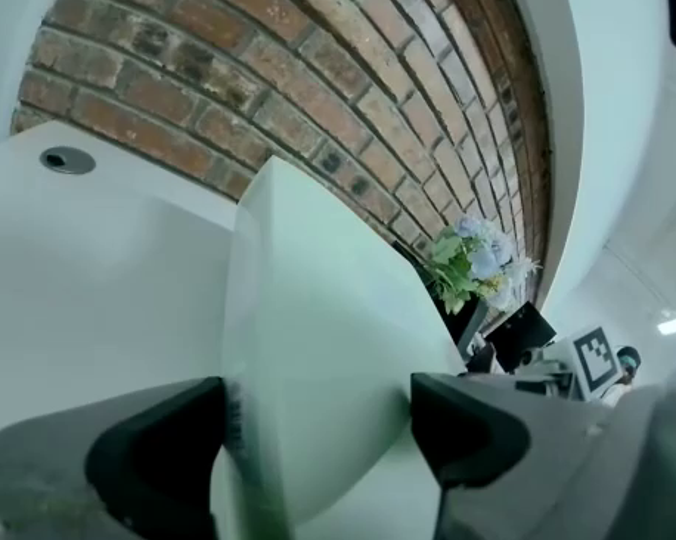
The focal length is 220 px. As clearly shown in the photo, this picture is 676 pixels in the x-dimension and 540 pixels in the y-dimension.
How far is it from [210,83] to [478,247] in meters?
0.453

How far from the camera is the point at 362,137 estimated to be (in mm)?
342

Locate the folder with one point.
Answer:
[322,326]

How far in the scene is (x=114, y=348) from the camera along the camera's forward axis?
0.092 m

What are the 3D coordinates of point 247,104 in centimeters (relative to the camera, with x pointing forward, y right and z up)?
(24.3, -11.8, 22.7)

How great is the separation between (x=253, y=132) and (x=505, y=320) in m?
1.944

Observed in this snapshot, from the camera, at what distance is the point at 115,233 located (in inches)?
5.39

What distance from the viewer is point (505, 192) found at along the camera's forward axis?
1.939 ft

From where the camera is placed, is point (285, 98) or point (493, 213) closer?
point (285, 98)

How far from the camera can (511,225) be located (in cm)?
73.4

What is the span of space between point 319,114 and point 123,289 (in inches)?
13.00

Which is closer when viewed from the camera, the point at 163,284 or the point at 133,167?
the point at 163,284

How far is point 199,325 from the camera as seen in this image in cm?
15.5

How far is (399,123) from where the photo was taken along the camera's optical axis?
345mm

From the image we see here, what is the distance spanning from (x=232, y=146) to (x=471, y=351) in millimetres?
1778

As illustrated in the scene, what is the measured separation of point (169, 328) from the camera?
132mm

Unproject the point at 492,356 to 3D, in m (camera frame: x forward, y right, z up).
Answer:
(1.062, 0.839, -0.465)
